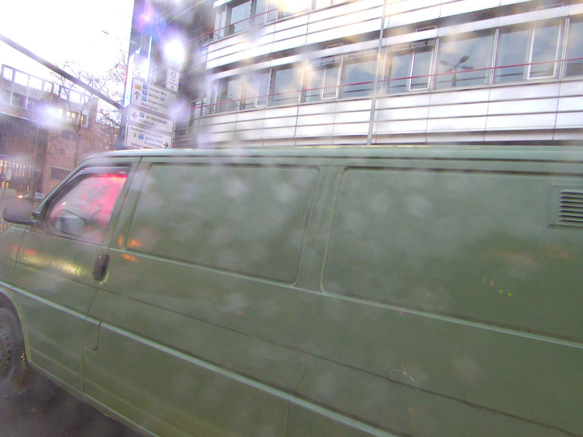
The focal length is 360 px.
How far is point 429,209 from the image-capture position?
1.26 m

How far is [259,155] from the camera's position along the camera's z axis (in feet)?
5.86

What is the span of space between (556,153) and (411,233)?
508mm

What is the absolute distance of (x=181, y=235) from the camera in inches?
69.8

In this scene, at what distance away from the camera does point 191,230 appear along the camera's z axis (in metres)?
1.73

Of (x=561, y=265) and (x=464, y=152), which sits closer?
(x=561, y=265)

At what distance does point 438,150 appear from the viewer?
1.45 metres

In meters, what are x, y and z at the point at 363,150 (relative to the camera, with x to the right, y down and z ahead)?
(0.31, -0.29, 1.61)

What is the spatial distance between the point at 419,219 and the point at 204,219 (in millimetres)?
940

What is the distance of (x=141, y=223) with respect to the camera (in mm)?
1997

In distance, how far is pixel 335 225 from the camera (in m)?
1.38

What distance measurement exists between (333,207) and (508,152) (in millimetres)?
652

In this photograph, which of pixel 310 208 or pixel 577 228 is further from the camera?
pixel 310 208

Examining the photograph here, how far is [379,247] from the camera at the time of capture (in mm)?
1384

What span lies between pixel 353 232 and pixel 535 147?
0.70 m

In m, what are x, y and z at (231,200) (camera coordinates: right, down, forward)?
(-0.28, -0.08, 1.64)

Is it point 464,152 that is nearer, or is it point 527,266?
point 527,266

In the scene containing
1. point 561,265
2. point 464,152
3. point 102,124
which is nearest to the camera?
point 561,265

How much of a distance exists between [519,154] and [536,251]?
0.32 metres

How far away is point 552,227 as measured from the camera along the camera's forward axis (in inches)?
48.0

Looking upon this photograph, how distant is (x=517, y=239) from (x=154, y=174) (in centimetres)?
180

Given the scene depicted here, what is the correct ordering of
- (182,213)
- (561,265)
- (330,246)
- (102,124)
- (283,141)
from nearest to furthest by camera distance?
(561,265)
(330,246)
(283,141)
(182,213)
(102,124)

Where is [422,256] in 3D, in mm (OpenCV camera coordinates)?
(432, 122, 1209)
